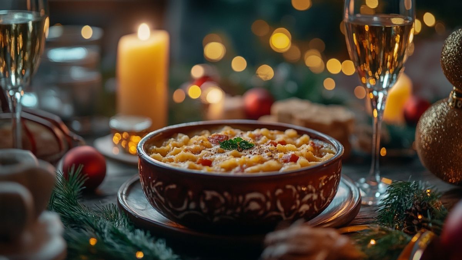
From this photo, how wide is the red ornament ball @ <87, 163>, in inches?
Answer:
1.8 in
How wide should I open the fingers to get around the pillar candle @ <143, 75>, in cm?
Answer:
6.7 cm
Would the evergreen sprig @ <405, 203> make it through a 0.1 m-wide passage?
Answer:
Yes
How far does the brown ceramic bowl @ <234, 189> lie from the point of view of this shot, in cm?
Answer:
59.8 cm
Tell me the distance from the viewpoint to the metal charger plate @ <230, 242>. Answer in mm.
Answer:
609 mm
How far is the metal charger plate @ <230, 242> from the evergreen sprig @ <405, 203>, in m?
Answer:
0.172 m
